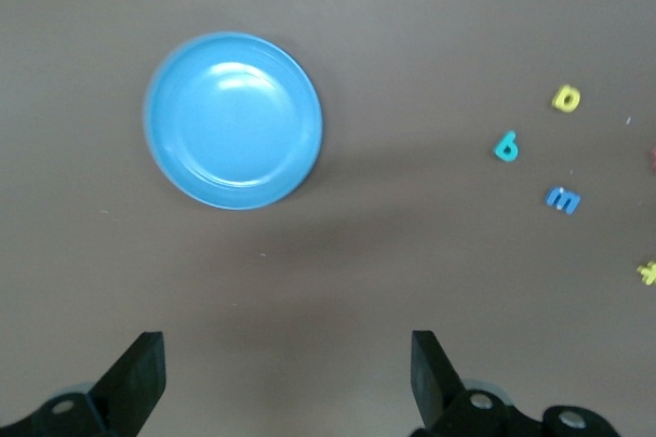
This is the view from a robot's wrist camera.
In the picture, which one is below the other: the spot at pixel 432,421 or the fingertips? The spot at pixel 432,421 appears below the fingertips in the picture.
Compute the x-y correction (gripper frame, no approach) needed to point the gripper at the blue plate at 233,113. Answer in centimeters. Move the gripper 8.5 centimeters to the left and 11.4 centimeters up.
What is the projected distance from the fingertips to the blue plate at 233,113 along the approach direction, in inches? It's 13.1 inches.
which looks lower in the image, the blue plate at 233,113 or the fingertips In the image, the fingertips appear lower than the blue plate at 233,113.
